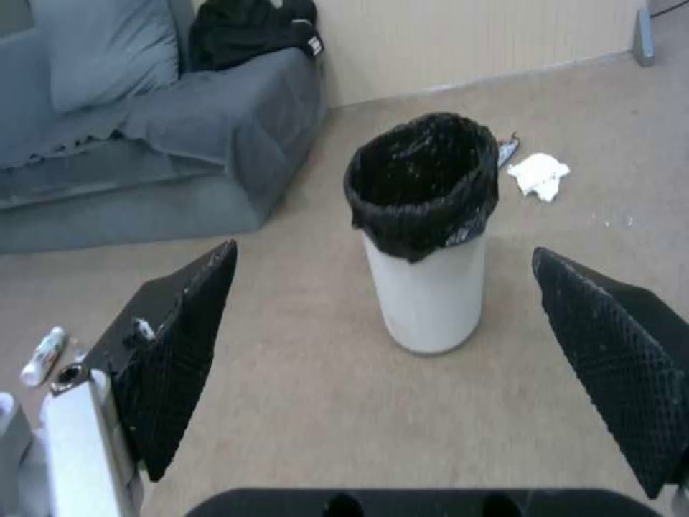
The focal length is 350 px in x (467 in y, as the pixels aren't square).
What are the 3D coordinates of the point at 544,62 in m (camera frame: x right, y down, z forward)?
(0.789, -0.590, 1.375)

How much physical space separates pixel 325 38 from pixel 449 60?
1.764 ft

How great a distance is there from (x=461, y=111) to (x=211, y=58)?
3.270ft

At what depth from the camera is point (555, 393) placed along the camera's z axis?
1.803ft

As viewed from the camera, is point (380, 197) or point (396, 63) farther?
point (396, 63)

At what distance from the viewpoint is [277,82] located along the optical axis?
1133 millimetres

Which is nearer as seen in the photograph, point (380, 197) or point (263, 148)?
point (380, 197)

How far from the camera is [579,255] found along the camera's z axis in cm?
72.0

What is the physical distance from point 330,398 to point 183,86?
1.10 metres

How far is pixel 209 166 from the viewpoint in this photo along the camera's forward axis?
101.5 centimetres

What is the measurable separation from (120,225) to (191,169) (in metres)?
0.44

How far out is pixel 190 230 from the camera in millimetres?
1180

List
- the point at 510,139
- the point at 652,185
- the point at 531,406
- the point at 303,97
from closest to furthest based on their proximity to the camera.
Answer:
the point at 531,406 < the point at 652,185 < the point at 510,139 < the point at 303,97

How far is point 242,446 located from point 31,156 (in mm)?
1160

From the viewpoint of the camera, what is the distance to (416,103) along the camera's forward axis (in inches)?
57.87

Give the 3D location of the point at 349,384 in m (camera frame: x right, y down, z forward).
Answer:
(0.009, 0.172, 0.659)

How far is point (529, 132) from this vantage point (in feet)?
3.57

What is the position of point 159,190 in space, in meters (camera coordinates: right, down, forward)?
(-0.594, -0.172, 1.120)

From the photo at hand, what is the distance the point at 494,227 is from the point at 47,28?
1908 millimetres

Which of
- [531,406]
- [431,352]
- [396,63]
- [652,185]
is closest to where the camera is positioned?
[531,406]

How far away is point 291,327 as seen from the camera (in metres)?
0.81

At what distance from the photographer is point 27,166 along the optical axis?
1.19 meters

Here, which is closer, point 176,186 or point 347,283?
point 347,283
